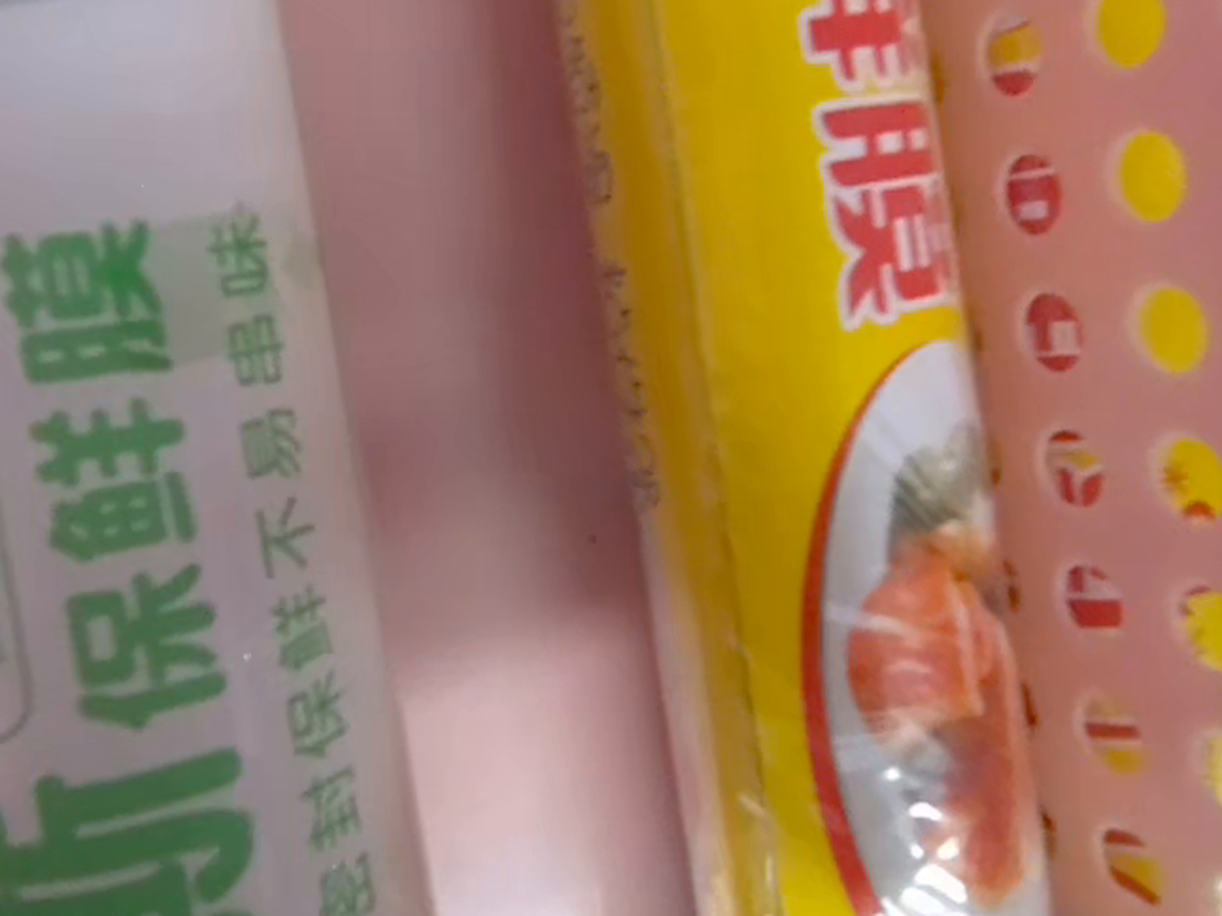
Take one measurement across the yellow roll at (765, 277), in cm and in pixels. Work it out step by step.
Actual size ≈ 3.7 cm
Endpoints: (613, 300), (951, 249)
Size in the image = √((951 − 613)² + (300 − 249)²) = 342 px
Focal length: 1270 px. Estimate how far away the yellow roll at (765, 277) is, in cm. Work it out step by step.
Depth = focal length × actual size / size in the image = 1270 × 3.7 / 342 = 13.7 cm
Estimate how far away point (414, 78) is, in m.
0.15
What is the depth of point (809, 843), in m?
0.14
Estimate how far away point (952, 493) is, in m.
0.14
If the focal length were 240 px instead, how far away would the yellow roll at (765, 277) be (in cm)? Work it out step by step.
Depth = focal length × actual size / size in the image = 240 × 3.7 / 342 = 2.6 cm
